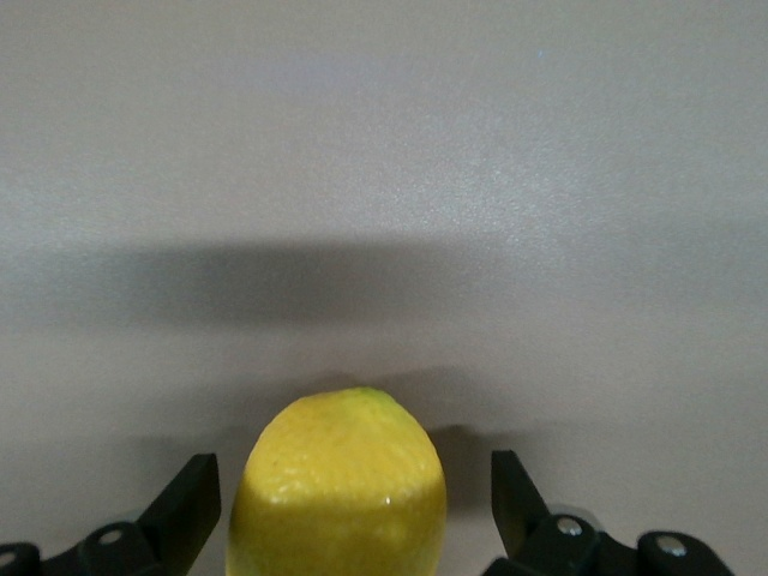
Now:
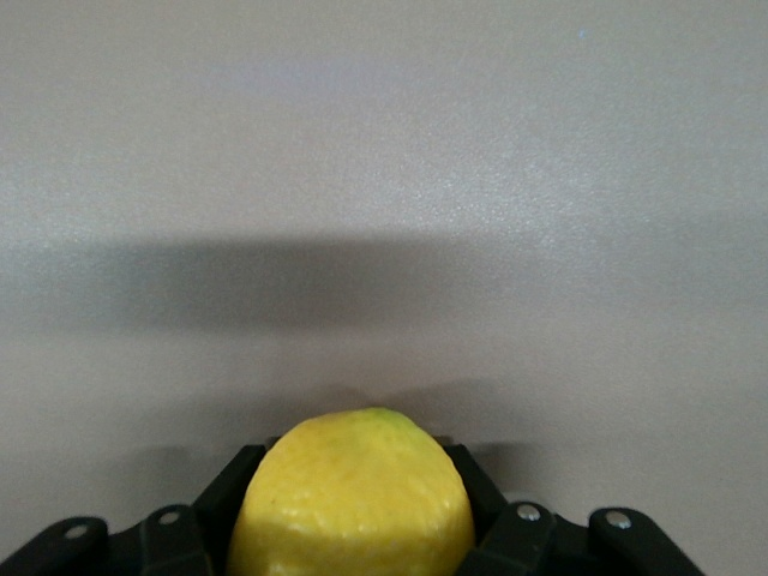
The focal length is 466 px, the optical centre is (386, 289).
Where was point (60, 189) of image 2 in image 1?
[72, 195]
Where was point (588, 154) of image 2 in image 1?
[549, 161]
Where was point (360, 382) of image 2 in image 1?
[345, 368]
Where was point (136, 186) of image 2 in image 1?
[140, 192]
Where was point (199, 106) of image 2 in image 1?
[197, 119]
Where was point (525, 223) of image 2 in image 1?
[492, 224]
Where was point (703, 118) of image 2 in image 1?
[652, 128]
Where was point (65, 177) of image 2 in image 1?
[76, 184]
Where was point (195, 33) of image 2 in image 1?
[193, 53]
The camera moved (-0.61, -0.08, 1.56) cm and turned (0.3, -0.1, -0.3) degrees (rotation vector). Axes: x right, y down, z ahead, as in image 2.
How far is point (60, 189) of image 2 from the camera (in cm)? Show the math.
Match in image 1: (72, 195)
Lens distortion: small
With the camera's turn undone = (72, 195) rotated by (-0.3, 0.1, 0.3) degrees = (74, 196)
Shift in x = 74 - 60 = 14 px
Pixels from centre = 74 - 386 = -312 px
Depth = (focal length * move right - pixels from centre * move ahead) / shift = (466 * (-0.61) - (-312) * 1.56) / 14 = (-284.26 - (-486.72)) / 14 = 202.46 / 14 = 14.5 cm
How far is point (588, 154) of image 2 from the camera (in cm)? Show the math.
Match in image 1: (549, 161)
Lens distortion: small
With the camera's turn undone = (549, 161) rotated by (-0.3, 0.1, 0.3) degrees = (550, 164)
Shift in x = 550 - 588 = -38 px
Pixels from centre = 550 - 386 = 164 px
Depth = (focal length * move right - pixels from centre * move ahead) / shift = (466 * (-0.61) - 164 * 1.56) / (-38) = (-284.26 - 255.84) / (-38) = -540.1 / (-38) = 14.2 cm
